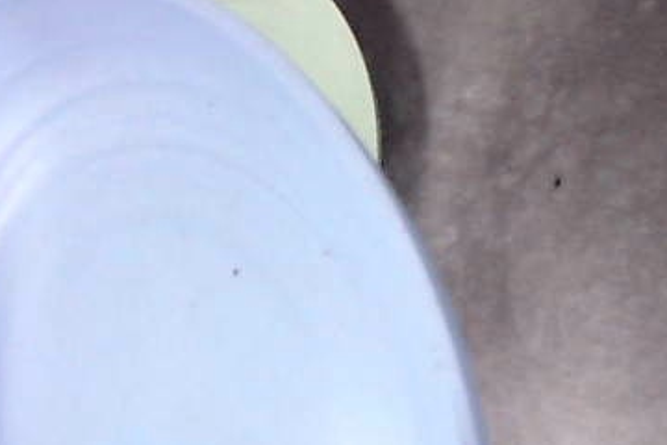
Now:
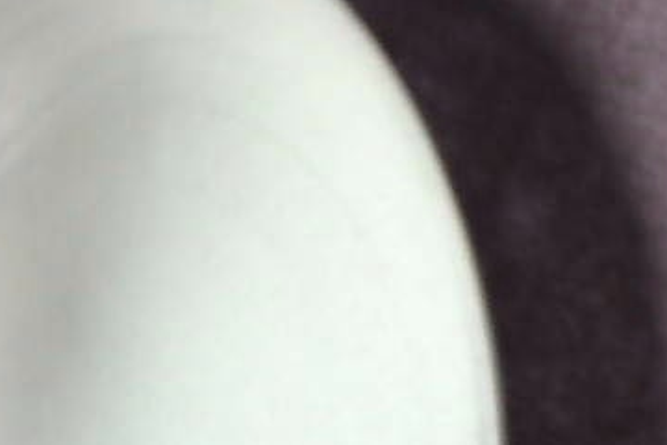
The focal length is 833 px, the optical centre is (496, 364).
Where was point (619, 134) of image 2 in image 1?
[393, 27]
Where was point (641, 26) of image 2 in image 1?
out of view
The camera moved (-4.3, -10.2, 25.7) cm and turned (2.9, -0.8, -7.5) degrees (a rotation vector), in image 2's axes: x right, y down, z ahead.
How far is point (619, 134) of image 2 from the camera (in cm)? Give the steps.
In image 1: (393, 27)
Lens distortion: small
Corrected for the turn = (393, 27) rotated by (-2.9, 0.8, 7.5) degrees = (448, 66)
Parallax in x = 448 − 619 = -171 px
Pixels from centre = 448 − 496 = -48 px
Depth = (focal length × move right − pixels from centre × move ahead) ÷ parallax = (833 × (-4.3) − (-48) × 25.7) ÷ (-171) = (-3581.9 − (-1233.6)) ÷ (-171) = -2348.3 ÷ (-171) = 13.7 cm
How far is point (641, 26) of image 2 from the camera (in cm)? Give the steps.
In image 1: out of view, so can't triangulate
Estimated depth ≈ 13.5 cm
